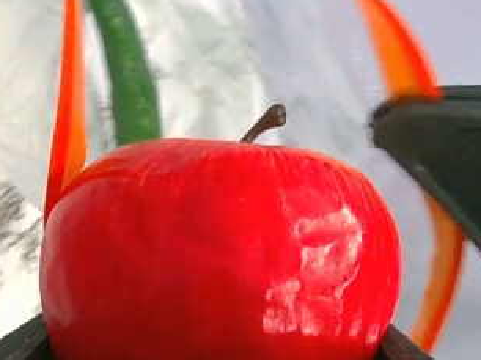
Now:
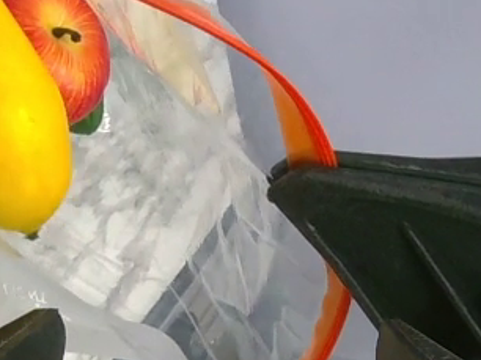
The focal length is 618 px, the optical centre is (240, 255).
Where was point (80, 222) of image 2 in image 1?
hidden
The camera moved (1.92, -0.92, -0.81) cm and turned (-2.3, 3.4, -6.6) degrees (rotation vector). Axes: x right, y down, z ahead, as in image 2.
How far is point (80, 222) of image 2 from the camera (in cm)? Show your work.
In image 1: hidden, so can't triangulate
Estimated depth ≈ 43.0 cm
